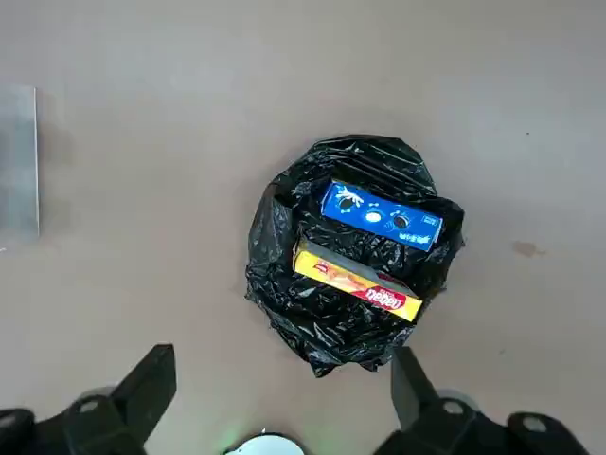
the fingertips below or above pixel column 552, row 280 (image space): below
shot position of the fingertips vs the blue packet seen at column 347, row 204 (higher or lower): lower
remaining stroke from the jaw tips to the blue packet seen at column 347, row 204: 383 millimeters
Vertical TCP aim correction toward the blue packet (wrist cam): up
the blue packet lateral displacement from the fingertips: right: 64 millimeters
